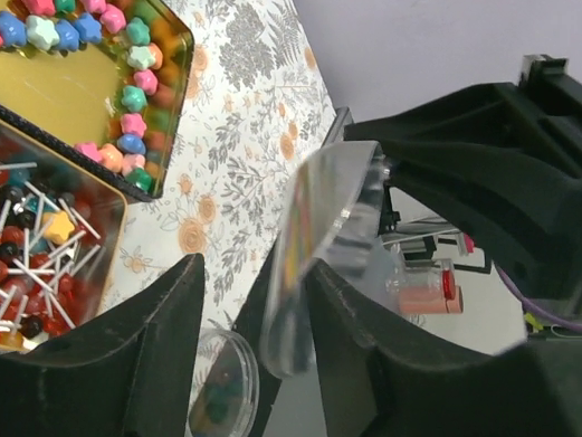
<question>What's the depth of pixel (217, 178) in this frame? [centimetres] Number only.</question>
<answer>48.5</answer>
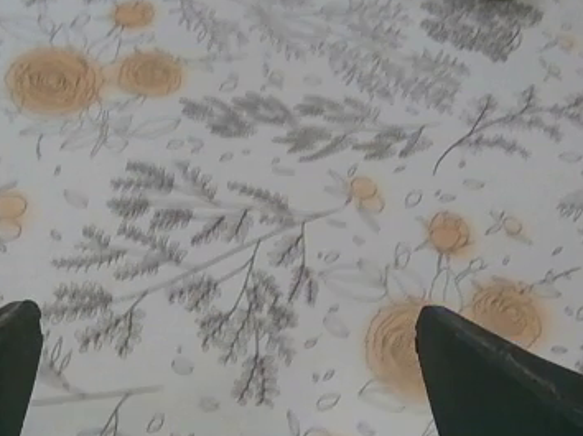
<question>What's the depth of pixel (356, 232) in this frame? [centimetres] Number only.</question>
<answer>25.6</answer>
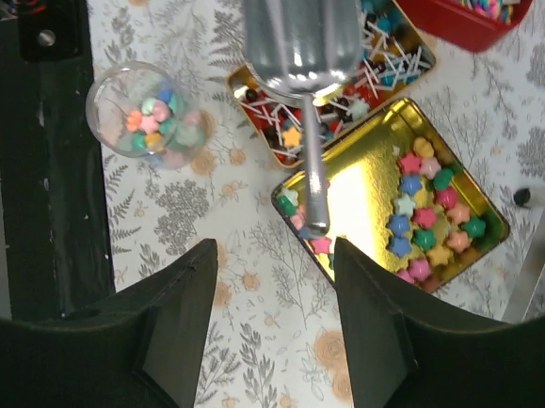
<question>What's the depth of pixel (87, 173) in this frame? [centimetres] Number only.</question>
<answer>42.5</answer>
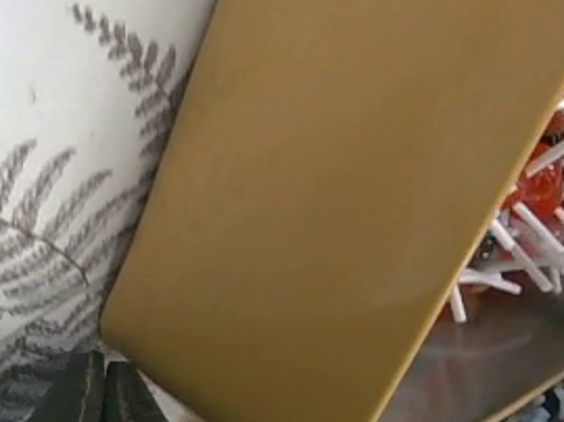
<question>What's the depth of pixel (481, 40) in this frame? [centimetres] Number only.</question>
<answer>10.7</answer>
